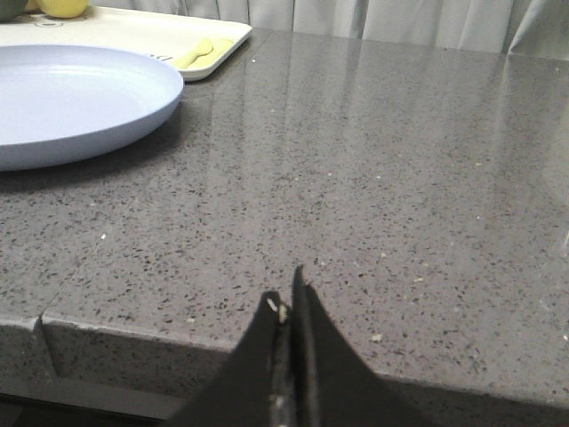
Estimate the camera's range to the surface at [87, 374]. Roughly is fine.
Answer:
8 inches
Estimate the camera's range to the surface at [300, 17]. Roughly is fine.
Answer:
28 inches
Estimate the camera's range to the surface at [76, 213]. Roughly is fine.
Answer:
10 inches
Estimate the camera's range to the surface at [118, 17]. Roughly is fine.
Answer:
26 inches
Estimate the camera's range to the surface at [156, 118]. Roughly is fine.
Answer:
12 inches
